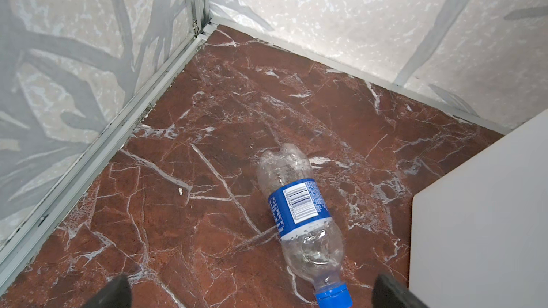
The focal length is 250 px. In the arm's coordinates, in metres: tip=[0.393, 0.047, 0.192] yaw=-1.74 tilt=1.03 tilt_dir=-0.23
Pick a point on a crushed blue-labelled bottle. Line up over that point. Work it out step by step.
Crushed blue-labelled bottle: at (308, 230)
Going straight down, the gripper lands at: (232, 307)
Error right in the image ≈ 0.069 m
Error up in the image ≈ 0.057 m
Image right, in the arm's axes = (cos(yaw), sin(yaw)) = (cos(-1.74), sin(-1.74)) = (-0.168, -0.986)
Image up, in the arm's axes = (-sin(yaw), cos(yaw)) = (0.986, -0.168)
Move = error right · image right + error up · image up = 0.069 · (-0.168, -0.986) + 0.057 · (0.986, -0.168) = (0.045, -0.078) m
Goal = tip + move = (0.393, 0.047) + (0.045, -0.078) = (0.438, -0.031) m
Length of the move = √(0.045² + (-0.078)²) = 0.090 m
Lined up before moving (within 0.02 m)? 0.090 ≥ 0.02, so no
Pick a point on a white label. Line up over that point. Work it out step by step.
White label: at (301, 204)
Going straight down, the gripper lands at: (232, 307)
Error right in the image ≈ 0.063 m
Error up in the image ≈ 0.080 m
Image right, in the arm's axes = (cos(yaw), sin(yaw)) = (cos(-1.74), sin(-1.74)) = (-0.168, -0.986)
Image up, in the arm's axes = (-sin(yaw), cos(yaw)) = (0.986, -0.168)
Move = error right · image right + error up · image up = 0.063 · (-0.168, -0.986) + 0.080 · (0.986, -0.168) = (0.068, -0.076) m
Goal = tip + move = (0.393, 0.047) + (0.068, -0.076) = (0.461, -0.029) m
Length of the move = √(0.068² + (-0.076)²) = 0.102 m
Lined up before moving (within 0.02 m)? 0.102 ≥ 0.02, so no
